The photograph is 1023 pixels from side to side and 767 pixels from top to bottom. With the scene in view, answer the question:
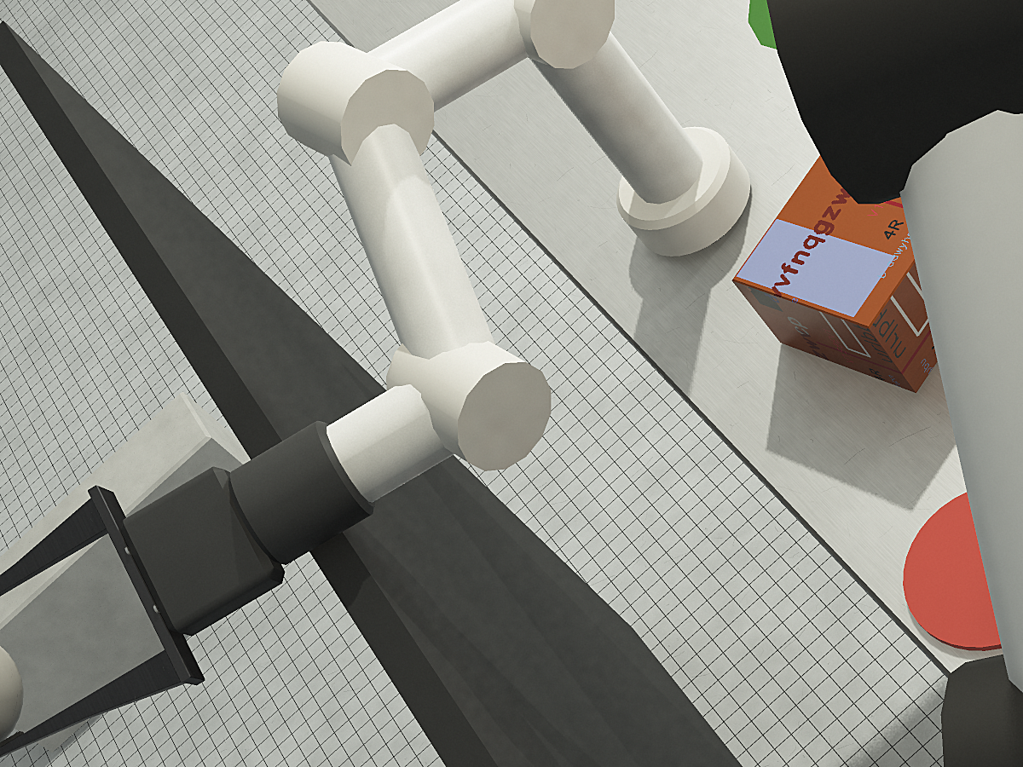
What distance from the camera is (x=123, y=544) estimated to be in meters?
1.093

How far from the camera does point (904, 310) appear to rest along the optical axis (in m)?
1.108

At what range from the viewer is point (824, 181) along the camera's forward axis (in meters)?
1.166

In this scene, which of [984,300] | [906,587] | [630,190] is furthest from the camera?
[630,190]

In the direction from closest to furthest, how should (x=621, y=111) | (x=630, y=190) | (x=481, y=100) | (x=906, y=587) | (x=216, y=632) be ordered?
(x=906, y=587) < (x=621, y=111) < (x=630, y=190) < (x=481, y=100) < (x=216, y=632)

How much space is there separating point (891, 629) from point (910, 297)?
3.357ft

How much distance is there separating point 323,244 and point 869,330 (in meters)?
1.855

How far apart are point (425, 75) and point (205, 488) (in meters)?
0.243

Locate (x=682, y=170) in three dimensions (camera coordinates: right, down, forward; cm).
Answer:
(10.0, -12.4, 125.3)

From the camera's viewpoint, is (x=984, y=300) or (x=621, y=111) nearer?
(x=984, y=300)

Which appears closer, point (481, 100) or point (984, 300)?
point (984, 300)

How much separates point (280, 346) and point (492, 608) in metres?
0.253

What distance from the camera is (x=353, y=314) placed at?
277.5 centimetres

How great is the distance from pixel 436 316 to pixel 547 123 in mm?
382

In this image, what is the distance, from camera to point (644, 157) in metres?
1.236

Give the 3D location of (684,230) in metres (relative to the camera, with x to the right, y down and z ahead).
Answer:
(0.101, -0.090, 1.261)

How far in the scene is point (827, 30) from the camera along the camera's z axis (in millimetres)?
641

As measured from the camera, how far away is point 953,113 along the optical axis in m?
0.640

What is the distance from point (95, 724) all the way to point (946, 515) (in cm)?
172.2

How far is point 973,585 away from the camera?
3.434 ft

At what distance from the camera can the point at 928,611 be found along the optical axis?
1052 millimetres

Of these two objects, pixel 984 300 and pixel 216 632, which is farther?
pixel 216 632

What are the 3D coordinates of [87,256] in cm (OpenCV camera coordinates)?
(-62.7, -18.8, 317.7)
